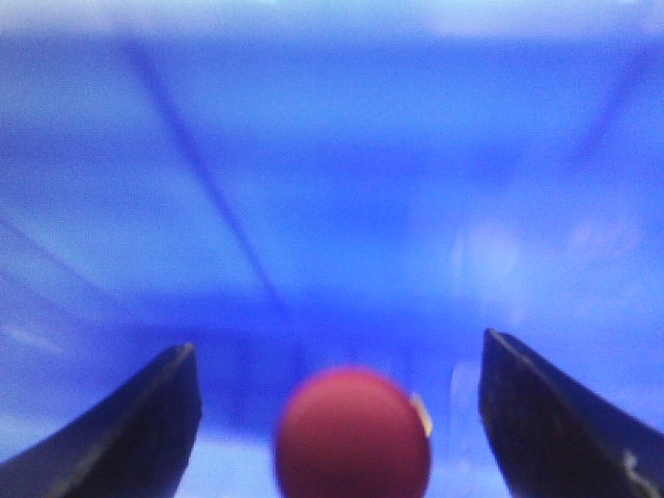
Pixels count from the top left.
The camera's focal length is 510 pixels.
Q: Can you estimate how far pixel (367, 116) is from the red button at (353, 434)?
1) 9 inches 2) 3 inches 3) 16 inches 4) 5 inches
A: 2) 3 inches
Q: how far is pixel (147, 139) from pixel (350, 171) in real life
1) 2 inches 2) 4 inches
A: 1) 2 inches
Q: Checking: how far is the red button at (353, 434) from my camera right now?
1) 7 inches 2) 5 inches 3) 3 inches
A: 2) 5 inches
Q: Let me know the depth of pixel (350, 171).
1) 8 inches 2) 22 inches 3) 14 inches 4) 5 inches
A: 4) 5 inches
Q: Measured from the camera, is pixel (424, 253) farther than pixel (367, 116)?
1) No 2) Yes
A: 2) Yes
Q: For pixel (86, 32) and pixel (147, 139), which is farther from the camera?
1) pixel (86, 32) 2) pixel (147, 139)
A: 2) pixel (147, 139)
